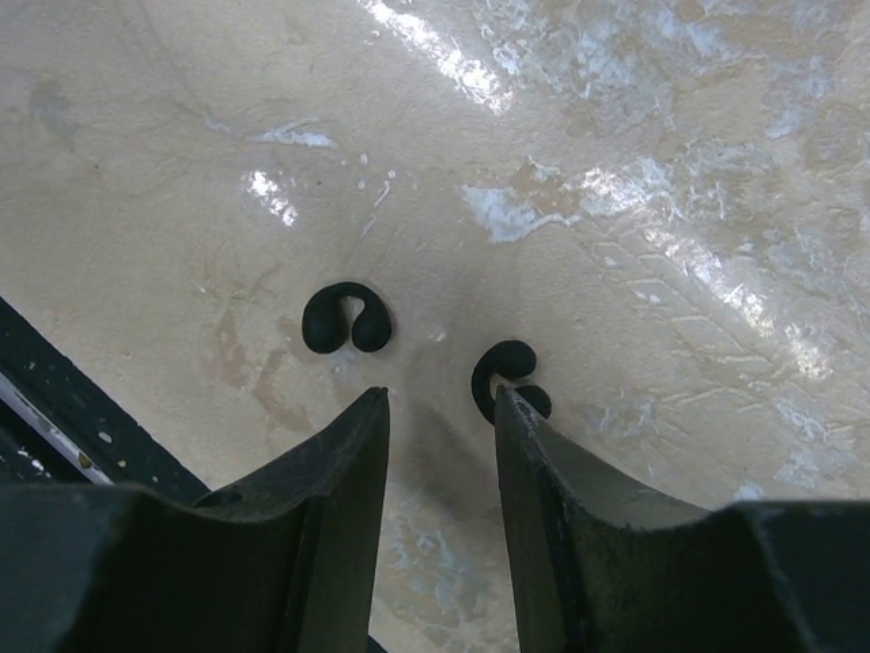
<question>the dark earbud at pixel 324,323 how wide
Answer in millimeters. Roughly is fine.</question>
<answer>Approx. 18 mm</answer>
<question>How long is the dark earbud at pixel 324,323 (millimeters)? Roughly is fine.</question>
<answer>Approx. 26 mm</answer>
